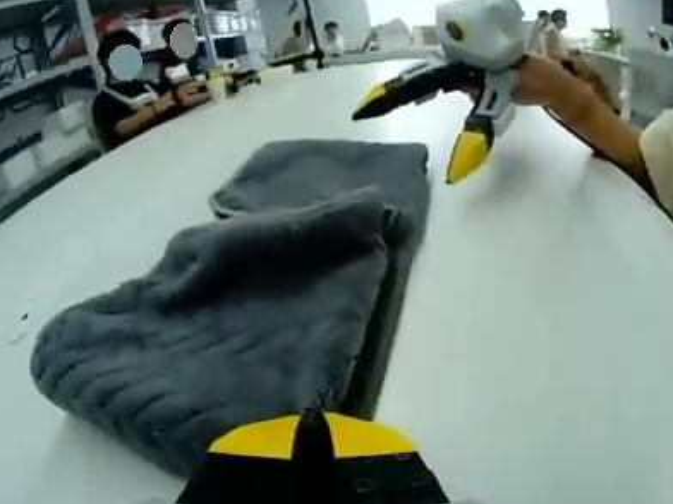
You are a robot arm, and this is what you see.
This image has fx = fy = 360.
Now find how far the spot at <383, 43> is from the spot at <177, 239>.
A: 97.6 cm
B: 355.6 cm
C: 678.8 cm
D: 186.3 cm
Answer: B
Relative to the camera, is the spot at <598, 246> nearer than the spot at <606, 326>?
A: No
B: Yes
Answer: A
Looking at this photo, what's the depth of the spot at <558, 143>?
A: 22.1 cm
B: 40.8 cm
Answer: B
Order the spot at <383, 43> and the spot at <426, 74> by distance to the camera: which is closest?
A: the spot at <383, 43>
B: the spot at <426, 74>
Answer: B
